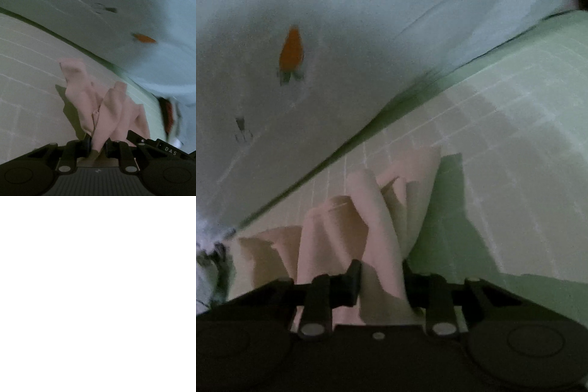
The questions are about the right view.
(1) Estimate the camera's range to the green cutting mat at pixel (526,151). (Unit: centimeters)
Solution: 16.4 cm
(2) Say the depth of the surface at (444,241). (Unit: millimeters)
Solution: 169 mm
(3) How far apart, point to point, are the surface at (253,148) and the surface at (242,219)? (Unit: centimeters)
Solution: 19.5 cm
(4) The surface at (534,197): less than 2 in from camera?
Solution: No
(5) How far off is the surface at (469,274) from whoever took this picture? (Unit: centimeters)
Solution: 14.3 cm
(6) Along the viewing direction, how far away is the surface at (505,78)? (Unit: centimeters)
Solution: 21.9 cm
